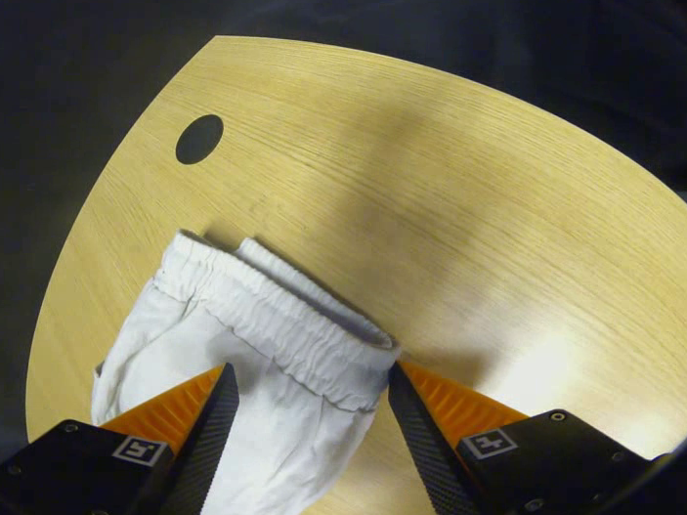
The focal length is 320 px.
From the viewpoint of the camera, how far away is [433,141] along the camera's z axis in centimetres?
18.9

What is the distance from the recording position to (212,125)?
0.24 metres

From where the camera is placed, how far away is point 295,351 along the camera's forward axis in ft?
0.54

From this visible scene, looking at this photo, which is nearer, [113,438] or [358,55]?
[113,438]

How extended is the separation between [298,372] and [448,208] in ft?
0.45

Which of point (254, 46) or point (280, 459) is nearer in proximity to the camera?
point (280, 459)

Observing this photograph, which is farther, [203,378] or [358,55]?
[358,55]

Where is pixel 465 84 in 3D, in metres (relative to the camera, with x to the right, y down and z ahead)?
(0.098, -0.144, 0.190)

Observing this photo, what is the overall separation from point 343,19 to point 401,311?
460mm

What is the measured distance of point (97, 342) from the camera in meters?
0.23

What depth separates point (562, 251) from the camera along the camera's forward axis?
156mm

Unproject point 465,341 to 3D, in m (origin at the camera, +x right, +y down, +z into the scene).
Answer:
(0.070, 0.054, 0.162)

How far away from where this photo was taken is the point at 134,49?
0.21 m

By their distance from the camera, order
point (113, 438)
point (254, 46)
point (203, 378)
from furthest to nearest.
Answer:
point (254, 46), point (203, 378), point (113, 438)

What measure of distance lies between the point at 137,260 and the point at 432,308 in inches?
9.58

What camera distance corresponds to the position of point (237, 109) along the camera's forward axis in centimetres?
24.0

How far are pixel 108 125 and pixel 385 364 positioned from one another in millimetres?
388

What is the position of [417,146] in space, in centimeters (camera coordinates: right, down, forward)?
(5.1, -8.2, 19.2)

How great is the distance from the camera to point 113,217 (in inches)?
10.16

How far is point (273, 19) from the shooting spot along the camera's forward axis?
1.014 ft

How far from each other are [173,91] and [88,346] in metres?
0.35

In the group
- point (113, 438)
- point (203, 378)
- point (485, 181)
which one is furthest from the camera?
point (485, 181)
